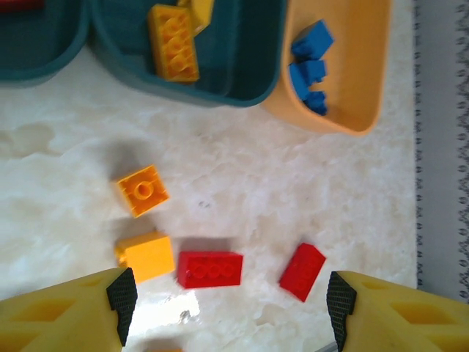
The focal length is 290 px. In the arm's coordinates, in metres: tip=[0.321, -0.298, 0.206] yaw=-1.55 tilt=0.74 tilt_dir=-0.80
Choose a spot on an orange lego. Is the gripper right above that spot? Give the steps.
Orange lego: pixel (170, 26)
Spot straight below the gripper: (109, 220)
Gap right in the picture ≈ 0.042 m
Gap up in the picture ≈ 0.173 m
Picture right, in the arm's axes = (cos(yaw), sin(yaw)) = (cos(-1.55), sin(-1.55)) = (0.021, -1.000)
Picture up, in the arm's axes = (-sin(yaw), cos(yaw)) = (1.000, 0.021)
Move = gap right × picture right + gap up × picture up = 0.042 × (0.021, -1.000) + 0.173 × (1.000, 0.021) = (0.174, -0.038) m
Target = tip + move = (0.321, -0.298) + (0.174, -0.038) = (0.495, -0.336) m
Distance to move = √(0.174² + (-0.038)²) = 0.178 m
Lined up (within 0.02 m)? 0.178 ≥ 0.02, so no
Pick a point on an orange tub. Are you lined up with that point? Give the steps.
Orange tub: pixel (359, 23)
Spot straight below the gripper: (109, 220)
Gap right in the picture ≈ 0.312 m
Gap up in the picture ≈ 0.258 m
Picture right, in the arm's axes = (cos(yaw), sin(yaw)) = (cos(-1.55), sin(-1.55)) = (0.021, -1.000)
Picture up, in the arm's axes = (-sin(yaw), cos(yaw)) = (1.000, 0.021)
Move = gap right × picture right + gap up × picture up = 0.312 × (0.021, -1.000) + 0.258 × (1.000, 0.021) = (0.265, -0.307) m
Target = tip + move = (0.321, -0.298) + (0.265, -0.307) = (0.586, -0.605) m
Distance to move = √(0.265² + (-0.307)²) = 0.406 m
Lined up (within 0.02 m)? 0.406 ≥ 0.02, so no
